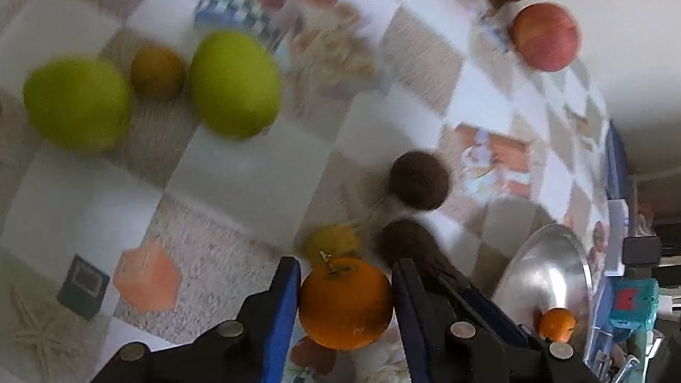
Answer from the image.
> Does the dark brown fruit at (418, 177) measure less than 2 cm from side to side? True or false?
False
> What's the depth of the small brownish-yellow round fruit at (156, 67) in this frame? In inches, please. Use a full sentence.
The distance between the lens and the small brownish-yellow round fruit at (156, 67) is 4.8 in.
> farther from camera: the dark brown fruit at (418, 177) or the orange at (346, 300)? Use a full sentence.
For the dark brown fruit at (418, 177) versus the orange at (346, 300), the deeper object is the dark brown fruit.
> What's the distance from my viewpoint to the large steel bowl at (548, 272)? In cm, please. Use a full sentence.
From the lens, the large steel bowl at (548, 272) is about 27.4 cm away.
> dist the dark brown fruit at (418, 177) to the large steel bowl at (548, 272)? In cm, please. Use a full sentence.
A string stretched from the dark brown fruit at (418, 177) to the large steel bowl at (548, 272) would measure 21.3 cm.
